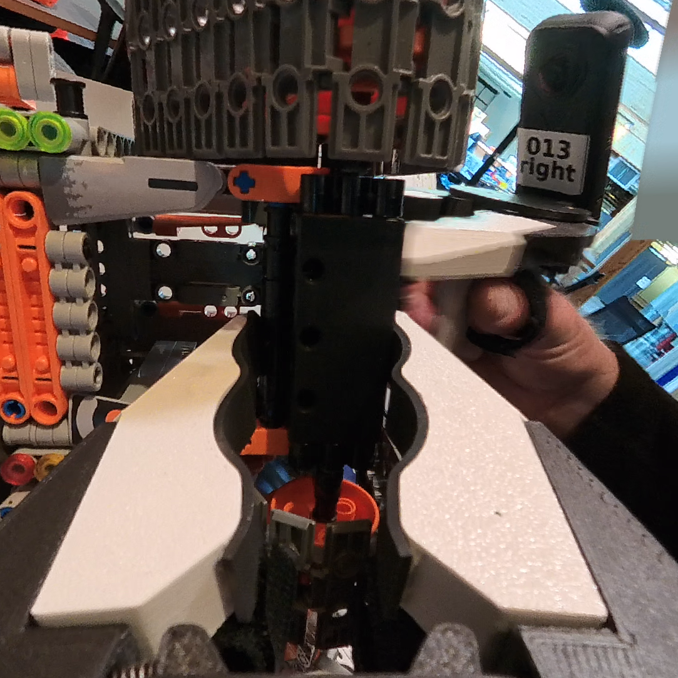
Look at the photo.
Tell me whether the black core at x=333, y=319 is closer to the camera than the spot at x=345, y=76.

No

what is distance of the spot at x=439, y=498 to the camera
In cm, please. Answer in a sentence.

The spot at x=439, y=498 sits 7.6 cm from the camera.

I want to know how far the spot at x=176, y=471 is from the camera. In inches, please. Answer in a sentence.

The camera is separated from the spot at x=176, y=471 by 3.1 in.

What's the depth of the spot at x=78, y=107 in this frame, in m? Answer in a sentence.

The spot at x=78, y=107 sits 0.127 m from the camera.

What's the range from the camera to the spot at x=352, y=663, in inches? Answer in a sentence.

Looking through the camera, the spot at x=352, y=663 is about 5.0 in away.

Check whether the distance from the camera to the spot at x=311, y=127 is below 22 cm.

Yes

